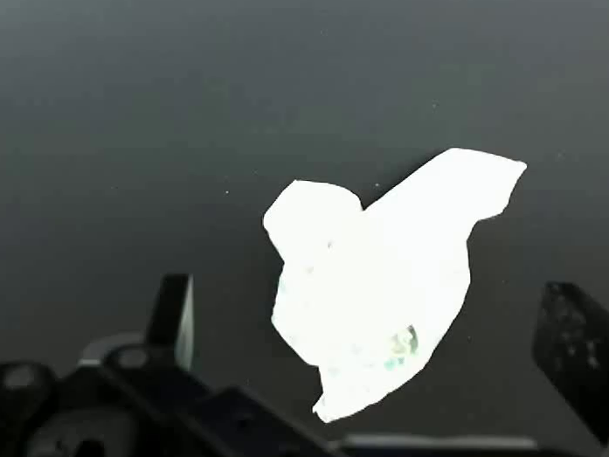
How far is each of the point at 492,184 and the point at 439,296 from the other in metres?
0.096

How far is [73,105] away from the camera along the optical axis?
485mm

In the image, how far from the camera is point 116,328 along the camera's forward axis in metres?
0.547

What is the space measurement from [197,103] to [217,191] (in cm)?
7.3

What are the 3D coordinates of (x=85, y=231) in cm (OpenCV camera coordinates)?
(-18.2, 0.2, 51.7)

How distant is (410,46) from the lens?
1.614ft

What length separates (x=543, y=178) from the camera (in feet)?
1.749

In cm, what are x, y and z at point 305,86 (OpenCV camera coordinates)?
(0.0, -11.0, 49.5)

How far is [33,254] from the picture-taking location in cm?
52.0

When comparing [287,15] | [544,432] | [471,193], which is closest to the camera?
[287,15]

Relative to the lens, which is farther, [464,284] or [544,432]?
[544,432]

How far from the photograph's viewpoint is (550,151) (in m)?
0.526

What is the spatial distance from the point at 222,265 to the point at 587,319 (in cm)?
41.4

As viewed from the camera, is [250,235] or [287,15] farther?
[250,235]

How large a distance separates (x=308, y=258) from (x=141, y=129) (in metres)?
0.167

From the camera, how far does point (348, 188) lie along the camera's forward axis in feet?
1.715

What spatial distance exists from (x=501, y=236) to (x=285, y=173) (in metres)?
0.188

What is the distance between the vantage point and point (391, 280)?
50.1 cm

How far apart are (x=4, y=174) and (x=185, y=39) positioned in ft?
0.597

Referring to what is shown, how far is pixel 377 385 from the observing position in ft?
1.805

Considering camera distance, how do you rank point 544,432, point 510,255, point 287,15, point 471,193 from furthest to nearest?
point 544,432, point 510,255, point 471,193, point 287,15

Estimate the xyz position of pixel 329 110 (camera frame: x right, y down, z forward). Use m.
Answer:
(0.019, -0.092, 0.502)
